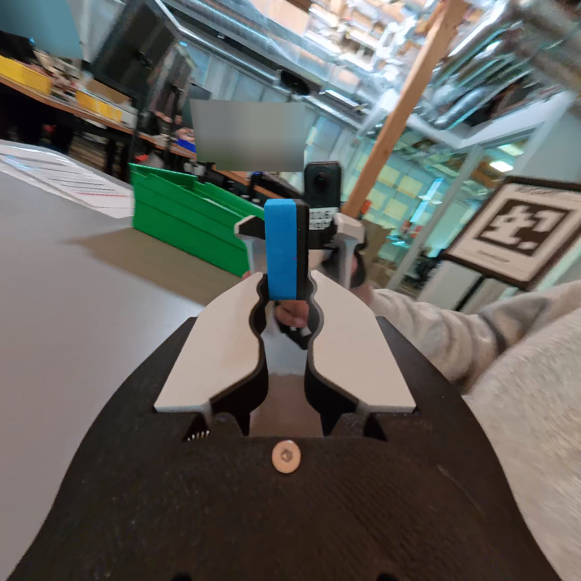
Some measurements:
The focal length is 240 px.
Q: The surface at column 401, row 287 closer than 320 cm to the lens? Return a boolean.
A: false
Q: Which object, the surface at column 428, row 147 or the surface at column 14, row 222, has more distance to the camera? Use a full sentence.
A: Of the surface at column 428, row 147 and the surface at column 14, row 222, the more distant from the viewpoint is the surface at column 428, row 147.
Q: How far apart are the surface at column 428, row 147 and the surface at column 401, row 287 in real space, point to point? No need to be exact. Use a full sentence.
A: Going straight from the surface at column 428, row 147 to the surface at column 401, row 287 covers 285 cm.
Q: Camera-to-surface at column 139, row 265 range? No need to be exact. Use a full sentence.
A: The distance between the lens and the surface at column 139, row 265 is 33 cm.
